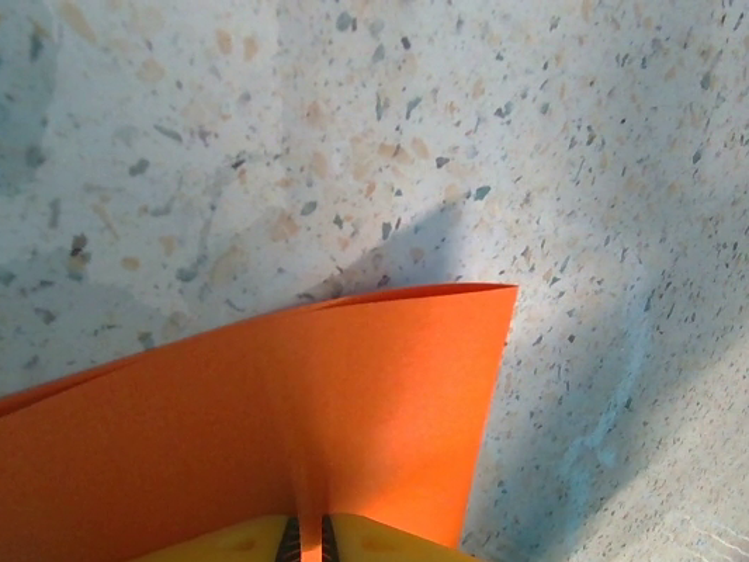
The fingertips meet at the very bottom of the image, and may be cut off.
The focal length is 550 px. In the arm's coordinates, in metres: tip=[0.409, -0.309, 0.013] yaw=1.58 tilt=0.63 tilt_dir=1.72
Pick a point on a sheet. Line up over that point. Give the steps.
Sheet: pixel (201, 436)
Spot straight below the gripper: (303, 534)
Gap right in the picture ≈ -0.018 m
Gap up in the picture ≈ 0.025 m
Picture right, in the arm's axes = (cos(yaw), sin(yaw)) = (cos(1.58), sin(1.58)) = (-0.009, 1.000)
Picture up, in the arm's axes = (-sin(yaw), cos(yaw)) = (-1.000, -0.009)
Move = gap right × picture right + gap up × picture up = -0.018 × (-0.009, 1.000) + 0.025 × (-1.000, -0.009) = (-0.025, -0.018) m
New position = tip + move = (0.409, -0.309) + (-0.025, -0.018) = (0.384, -0.327) m
Distance to move = √((-0.025)² + (-0.018)²) = 0.031 m
Lined up before the move (within 0.02 m)? 0.031 ≥ 0.02, so no
